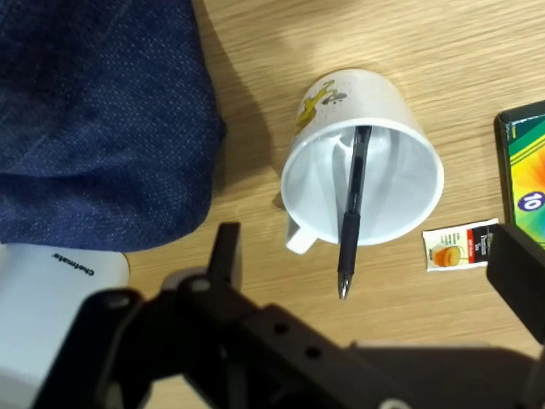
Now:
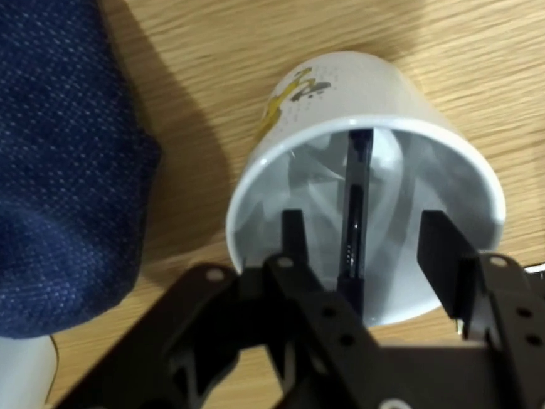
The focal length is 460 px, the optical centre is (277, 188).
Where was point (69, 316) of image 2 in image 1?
[166, 235]
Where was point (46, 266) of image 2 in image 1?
[152, 201]
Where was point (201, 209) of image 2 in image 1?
[246, 169]
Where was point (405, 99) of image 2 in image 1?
[393, 107]
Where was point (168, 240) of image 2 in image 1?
[220, 191]
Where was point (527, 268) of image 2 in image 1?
[477, 223]
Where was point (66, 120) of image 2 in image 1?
[175, 107]
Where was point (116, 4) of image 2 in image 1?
[209, 32]
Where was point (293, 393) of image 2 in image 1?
on the gripper
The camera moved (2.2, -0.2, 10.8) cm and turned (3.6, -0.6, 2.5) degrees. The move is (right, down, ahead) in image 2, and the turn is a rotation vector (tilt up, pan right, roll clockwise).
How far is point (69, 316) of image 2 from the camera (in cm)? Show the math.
Match in image 1: (166, 235)
Lens distortion: small
Corrected for the turn = (166, 235) rotated by (-3.6, 0.6, -2.5) degrees = (173, 269)
Parallax in x = 173 - 69 = 104 px
Pixels from centre = 173 - 277 = -104 px
Depth = (focal length * move right - pixels from centre * move ahead) / parallax = (460 * 2.2 - (-104) * 10.8) / 104 = (1012 - (-1123.2)) / 104 = 2135.2 / 104 = 20.5 cm
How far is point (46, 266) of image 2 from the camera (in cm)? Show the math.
Match in image 1: (152, 201)
Lens distortion: small
Corrected for the turn = (152, 201) rotated by (-3.6, 0.6, -2.5) degrees = (158, 235)
Parallax in x = 158 - 46 = 112 px
Pixels from centre = 158 - 277 = -119 px
Depth = (focal length * move right - pixels from centre * move ahead) / parallax = (460 * 2.2 - (-119) * 10.8) / 112 = (1012 - (-1285.2)) / 112 = 2297.2 / 112 = 20.5 cm
